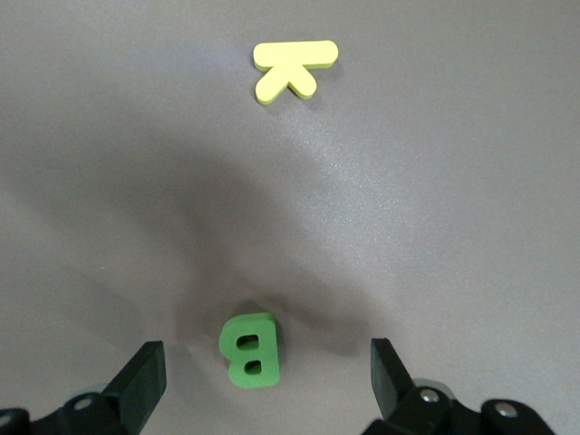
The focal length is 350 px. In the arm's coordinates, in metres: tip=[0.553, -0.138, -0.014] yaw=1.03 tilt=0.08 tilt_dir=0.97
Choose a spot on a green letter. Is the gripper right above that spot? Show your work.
Green letter: at (248, 342)
Going straight down, the gripper lands at: (268, 346)
Offset right in the image ≈ -0.009 m
Offset up in the image ≈ 0.007 m
Image right, in the arm's axes = (cos(yaw), sin(yaw)) = (cos(1.03), sin(1.03)) = (0.515, 0.857)
Image up, in the arm's axes = (-sin(yaw), cos(yaw)) = (-0.857, 0.515)
Move = offset right × image right + offset up × image up = -0.009 × (0.515, 0.857) + 0.007 × (-0.857, 0.515) = (-0.011, -0.004) m
Target = tip + move = (0.553, -0.138) + (-0.011, -0.004) = (0.542, -0.142) m
Distance to move = √((-0.011)² + (-0.004)²) = 0.012 m
Lined up (within 0.02 m)? 0.012 < 0.02, so yes
